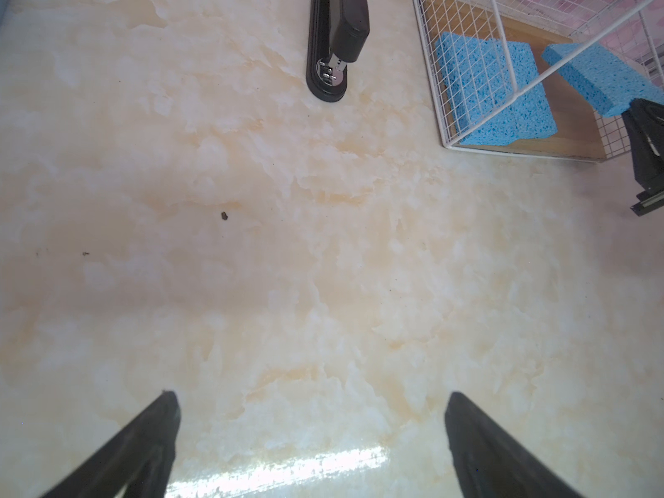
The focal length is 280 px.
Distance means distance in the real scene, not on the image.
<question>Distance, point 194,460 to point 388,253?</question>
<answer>8.4 inches</answer>
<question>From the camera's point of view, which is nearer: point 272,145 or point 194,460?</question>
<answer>Point 194,460</answer>
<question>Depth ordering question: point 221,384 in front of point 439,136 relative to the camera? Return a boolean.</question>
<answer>True</answer>
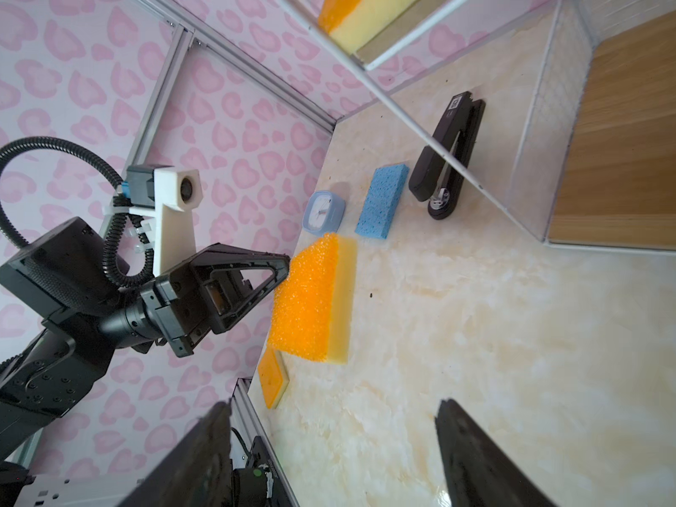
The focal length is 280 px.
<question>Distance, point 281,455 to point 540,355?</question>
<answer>18.5 inches</answer>
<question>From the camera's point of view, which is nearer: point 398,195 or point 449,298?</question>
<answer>Point 449,298</answer>
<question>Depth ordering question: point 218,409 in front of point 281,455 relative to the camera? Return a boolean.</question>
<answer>True</answer>
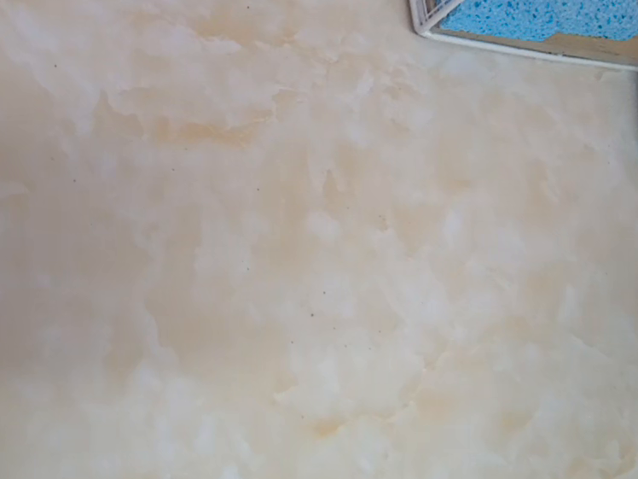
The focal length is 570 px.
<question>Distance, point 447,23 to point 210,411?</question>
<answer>8.8 inches</answer>
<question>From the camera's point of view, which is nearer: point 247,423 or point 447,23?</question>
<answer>Point 247,423</answer>
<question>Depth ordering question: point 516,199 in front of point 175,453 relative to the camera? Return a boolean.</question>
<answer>False</answer>
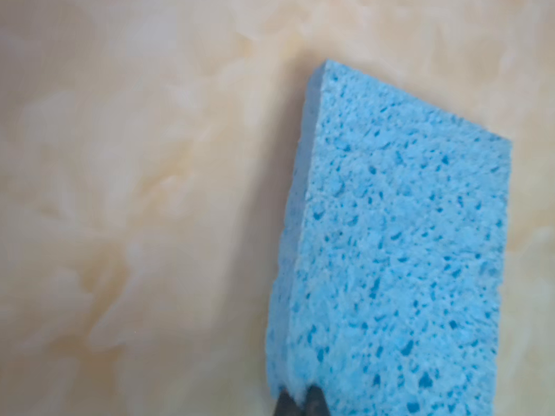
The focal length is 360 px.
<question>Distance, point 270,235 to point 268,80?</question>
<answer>1.8 inches</answer>
